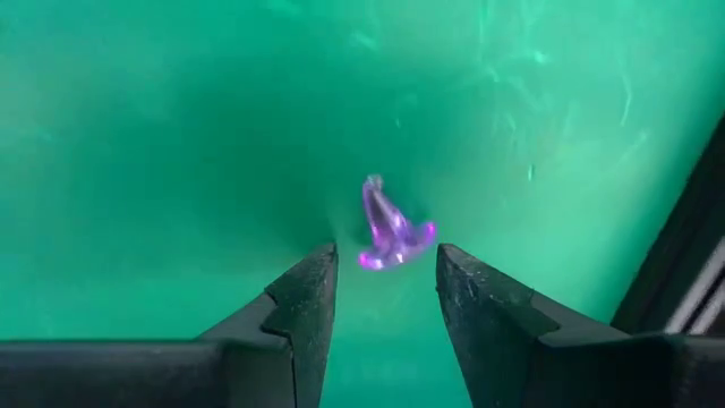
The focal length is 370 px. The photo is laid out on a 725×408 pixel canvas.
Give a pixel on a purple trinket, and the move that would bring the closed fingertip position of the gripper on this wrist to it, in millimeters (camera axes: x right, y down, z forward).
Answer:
(391,227), offset (-2, -11, 0)

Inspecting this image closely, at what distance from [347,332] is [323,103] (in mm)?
79

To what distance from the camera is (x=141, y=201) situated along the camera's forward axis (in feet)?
0.308

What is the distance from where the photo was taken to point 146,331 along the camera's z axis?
11.3 cm

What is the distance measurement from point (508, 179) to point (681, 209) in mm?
66

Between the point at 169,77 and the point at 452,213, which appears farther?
the point at 452,213

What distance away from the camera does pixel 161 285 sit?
0.349ft

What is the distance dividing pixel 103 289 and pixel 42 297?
1.6cm

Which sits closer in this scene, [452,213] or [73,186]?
[73,186]

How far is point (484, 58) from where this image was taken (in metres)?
0.092

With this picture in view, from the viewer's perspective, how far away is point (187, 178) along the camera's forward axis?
9.3 cm

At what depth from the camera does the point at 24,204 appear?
0.089 metres

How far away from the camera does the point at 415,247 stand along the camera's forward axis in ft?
0.377

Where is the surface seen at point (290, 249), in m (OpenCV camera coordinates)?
(-0.021, 0.014, 0.108)

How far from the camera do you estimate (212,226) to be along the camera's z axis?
100mm

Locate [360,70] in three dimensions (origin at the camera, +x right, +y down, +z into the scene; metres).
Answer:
(0.000, -0.031, 0.088)
